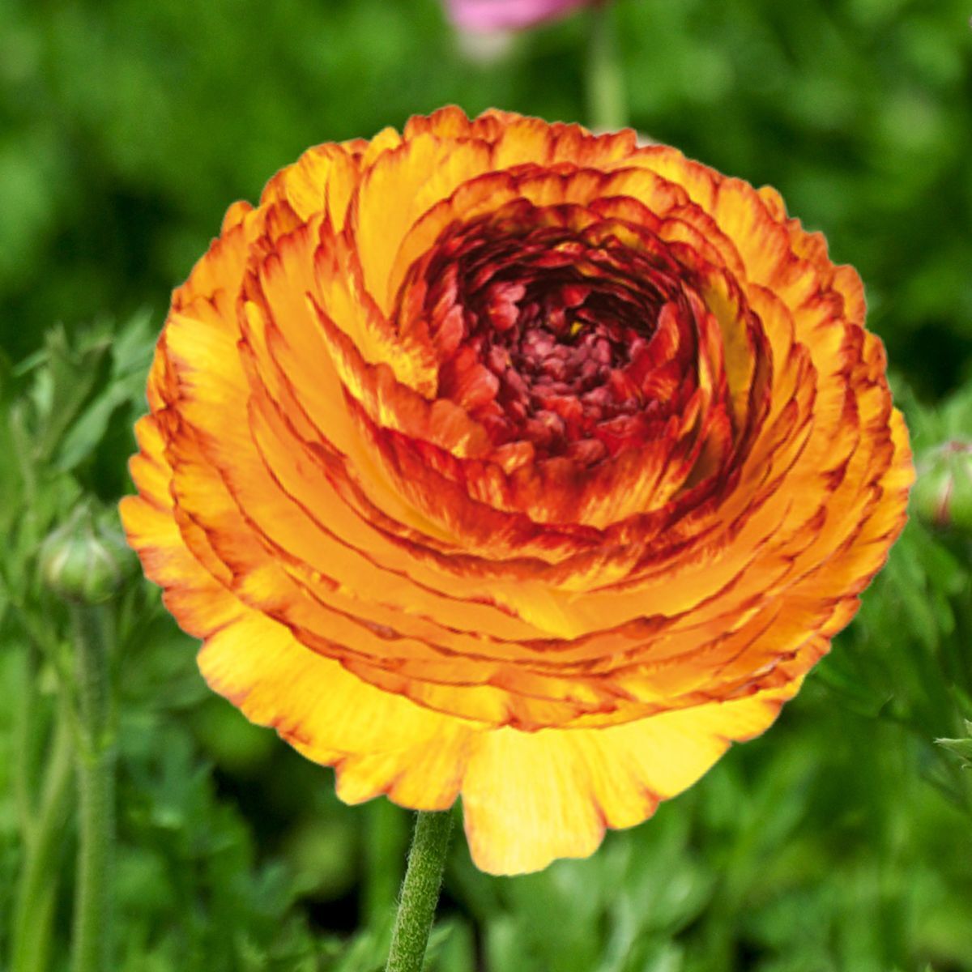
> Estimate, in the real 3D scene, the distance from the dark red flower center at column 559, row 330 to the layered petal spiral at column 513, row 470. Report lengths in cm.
3.7
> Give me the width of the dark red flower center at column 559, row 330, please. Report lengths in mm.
37
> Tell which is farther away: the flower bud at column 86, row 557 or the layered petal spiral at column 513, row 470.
flower bud
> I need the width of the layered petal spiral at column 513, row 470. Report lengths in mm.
90
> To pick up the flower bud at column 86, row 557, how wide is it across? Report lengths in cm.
1.3
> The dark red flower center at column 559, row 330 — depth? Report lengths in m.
0.319
